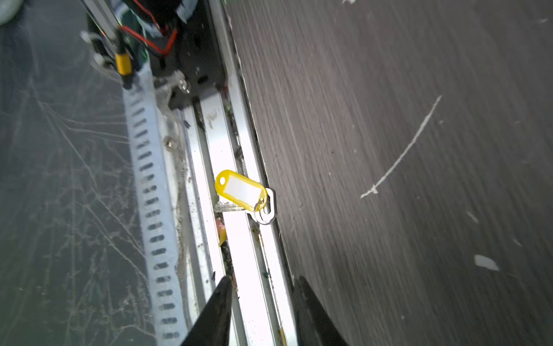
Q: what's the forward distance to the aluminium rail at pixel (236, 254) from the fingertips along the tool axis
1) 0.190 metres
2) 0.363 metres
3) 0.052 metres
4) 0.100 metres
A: 3)
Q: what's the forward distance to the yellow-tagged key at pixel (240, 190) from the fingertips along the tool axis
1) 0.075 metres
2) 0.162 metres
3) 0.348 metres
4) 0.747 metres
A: 1)
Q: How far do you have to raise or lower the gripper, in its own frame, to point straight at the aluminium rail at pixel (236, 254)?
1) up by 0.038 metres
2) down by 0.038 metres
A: 2)
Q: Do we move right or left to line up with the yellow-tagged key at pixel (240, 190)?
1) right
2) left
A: 2)
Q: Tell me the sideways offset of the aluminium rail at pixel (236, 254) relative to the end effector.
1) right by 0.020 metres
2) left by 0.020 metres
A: 2)
